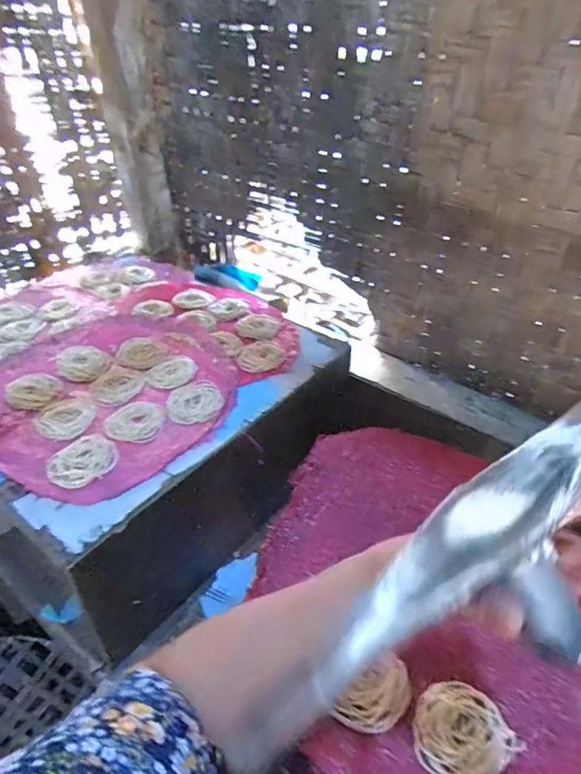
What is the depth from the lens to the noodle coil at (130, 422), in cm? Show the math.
Opposite edges: (103, 422), (164, 422)
Actual span parallel to the image plane ≈ 8.0 cm
Span in pixels = 164 − 103 = 61 px
Focal length ≈ 480 px
Distance = focal length × actual span / span in pixels = 480 × 8.0 / 61 = 63.0 cm
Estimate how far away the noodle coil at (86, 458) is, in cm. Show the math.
Opposite edges: (51, 482), (113, 443)
Actual span parallel to the image plane ≈ 8.8 cm
Span in pixels = √((113 − 51)² + (482 − 443)²) = 73 px
Distance = focal length × actual span / span in pixels = 480 × 8.8 / 73 = 57.9 cm
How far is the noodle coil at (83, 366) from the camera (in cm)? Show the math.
Opposite edges: (55, 363), (110, 363)
Actual span parallel to the image plane ≈ 8.4 cm
Span in pixels = 110 − 55 = 55 px
Distance = focal length × actual span / span in pixels = 480 × 8.4 / 55 = 73.3 cm
